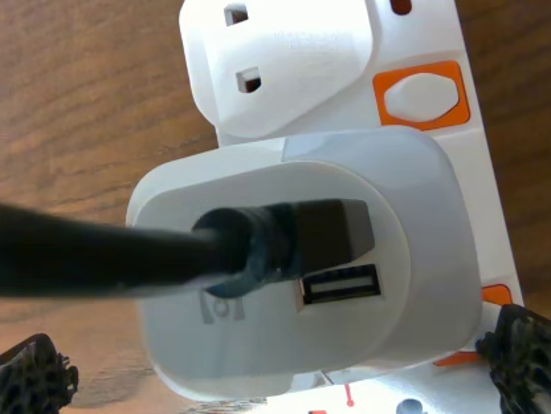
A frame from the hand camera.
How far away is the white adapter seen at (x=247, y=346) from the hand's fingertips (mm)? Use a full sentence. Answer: The straight-line distance between the gripper tips and the white adapter seen at (x=247, y=346) is 19 millimeters.
